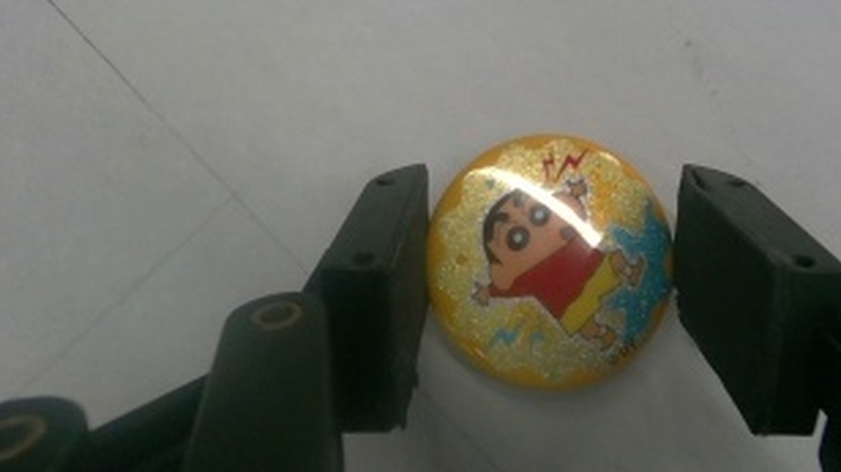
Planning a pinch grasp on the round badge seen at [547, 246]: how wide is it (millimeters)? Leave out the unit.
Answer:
36
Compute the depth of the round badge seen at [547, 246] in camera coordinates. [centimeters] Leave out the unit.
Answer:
8.6
